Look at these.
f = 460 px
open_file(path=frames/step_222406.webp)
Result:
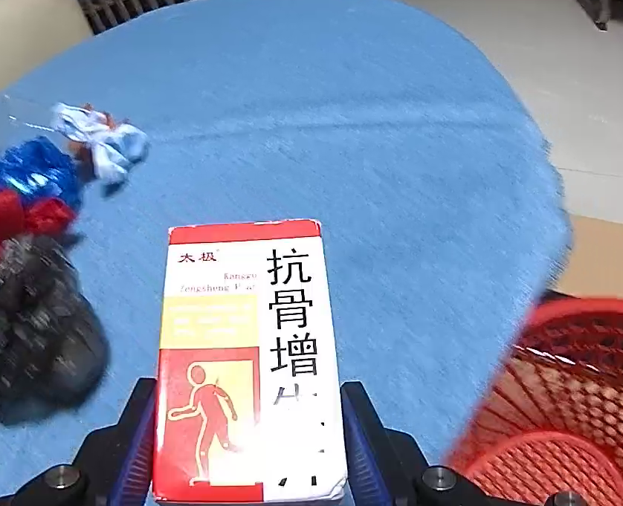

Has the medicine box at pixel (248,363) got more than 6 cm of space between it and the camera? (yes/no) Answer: yes
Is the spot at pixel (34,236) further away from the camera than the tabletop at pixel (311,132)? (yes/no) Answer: no
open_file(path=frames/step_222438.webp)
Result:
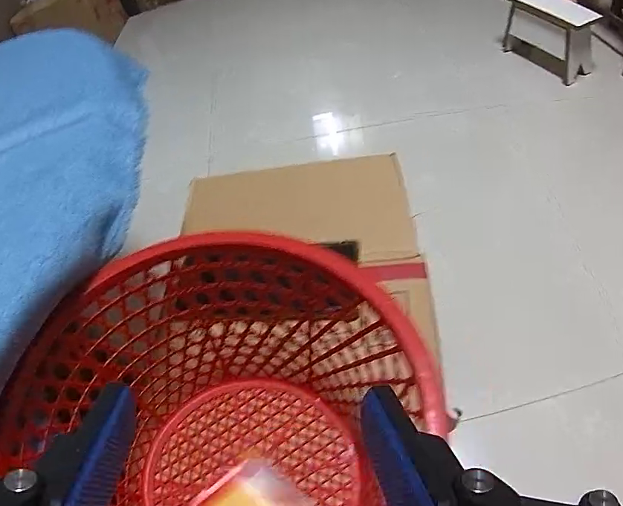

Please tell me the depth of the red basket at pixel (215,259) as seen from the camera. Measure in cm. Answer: 27.3 cm
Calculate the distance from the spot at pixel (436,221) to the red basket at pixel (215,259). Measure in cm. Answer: 80.2 cm
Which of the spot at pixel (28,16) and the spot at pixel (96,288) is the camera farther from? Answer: the spot at pixel (28,16)
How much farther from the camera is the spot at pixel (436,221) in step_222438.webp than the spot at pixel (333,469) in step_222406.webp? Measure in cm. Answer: 89.2 cm
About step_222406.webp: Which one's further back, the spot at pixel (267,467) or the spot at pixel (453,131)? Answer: the spot at pixel (453,131)
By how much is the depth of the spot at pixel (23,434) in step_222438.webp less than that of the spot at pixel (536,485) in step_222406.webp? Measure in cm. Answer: 7.0 cm
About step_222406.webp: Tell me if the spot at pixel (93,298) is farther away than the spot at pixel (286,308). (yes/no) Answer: yes
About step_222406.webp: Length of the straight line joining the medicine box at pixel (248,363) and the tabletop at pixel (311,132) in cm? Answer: 23.1 cm
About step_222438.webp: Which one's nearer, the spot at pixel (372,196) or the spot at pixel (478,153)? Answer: the spot at pixel (372,196)
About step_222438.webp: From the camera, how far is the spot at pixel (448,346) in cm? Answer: 81.0 cm
